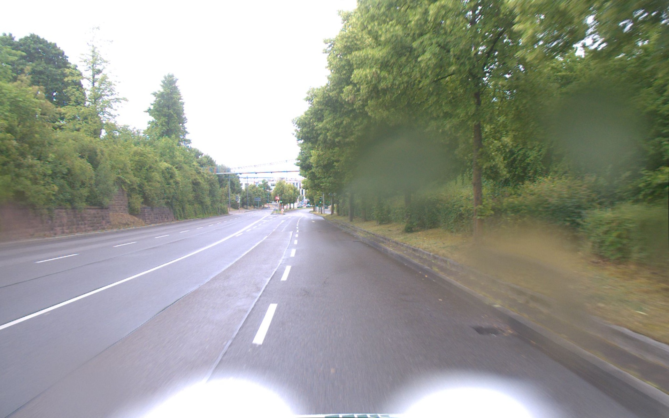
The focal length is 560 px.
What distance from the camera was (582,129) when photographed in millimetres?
15809

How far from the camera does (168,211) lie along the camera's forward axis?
4887 cm

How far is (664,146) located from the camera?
13.7 metres

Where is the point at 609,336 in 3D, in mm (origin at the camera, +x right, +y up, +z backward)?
(2865, -1323, -5976)

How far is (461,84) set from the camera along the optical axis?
43.8 ft

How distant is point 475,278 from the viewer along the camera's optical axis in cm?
1087

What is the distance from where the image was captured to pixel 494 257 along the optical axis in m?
12.2

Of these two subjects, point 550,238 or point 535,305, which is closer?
point 535,305

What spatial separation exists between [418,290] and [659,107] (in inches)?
322

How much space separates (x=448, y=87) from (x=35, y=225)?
1748cm

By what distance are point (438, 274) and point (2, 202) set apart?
16181 millimetres

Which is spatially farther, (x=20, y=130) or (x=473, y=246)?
(x=20, y=130)

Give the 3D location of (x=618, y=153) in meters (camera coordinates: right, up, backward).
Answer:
(7.55, 1.35, -15.25)

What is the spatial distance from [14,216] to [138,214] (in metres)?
18.9

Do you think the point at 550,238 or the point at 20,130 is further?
the point at 20,130

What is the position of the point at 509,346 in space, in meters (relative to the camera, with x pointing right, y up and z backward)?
(1.94, -1.54, -6.43)

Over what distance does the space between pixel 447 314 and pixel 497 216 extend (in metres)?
7.41

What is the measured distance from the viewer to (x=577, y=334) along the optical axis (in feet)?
20.5

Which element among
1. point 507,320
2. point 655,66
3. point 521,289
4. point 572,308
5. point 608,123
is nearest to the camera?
point 655,66

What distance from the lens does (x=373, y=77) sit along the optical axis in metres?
13.3

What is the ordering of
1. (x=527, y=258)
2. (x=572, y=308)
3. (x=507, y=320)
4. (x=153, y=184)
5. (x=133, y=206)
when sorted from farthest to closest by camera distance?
(x=153, y=184) > (x=133, y=206) > (x=527, y=258) > (x=507, y=320) > (x=572, y=308)

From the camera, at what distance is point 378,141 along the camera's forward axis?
80.1 feet

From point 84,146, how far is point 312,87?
11799 millimetres
